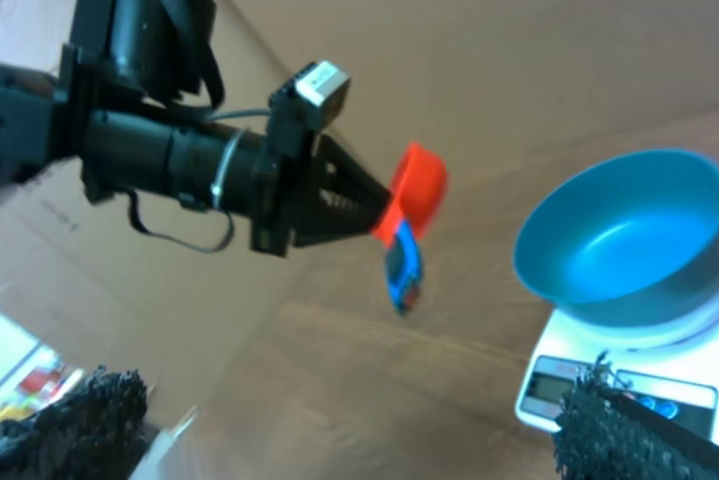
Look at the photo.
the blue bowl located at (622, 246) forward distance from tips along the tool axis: 29.6 cm.
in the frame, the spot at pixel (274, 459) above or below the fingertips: Below.
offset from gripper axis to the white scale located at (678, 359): Right: 23.8 cm; down: 14.3 cm.
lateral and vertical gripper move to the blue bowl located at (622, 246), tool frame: Right: 24.9 cm; down: 10.4 cm.
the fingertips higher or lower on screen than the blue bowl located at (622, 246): Lower.
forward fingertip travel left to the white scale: 18.3 cm.
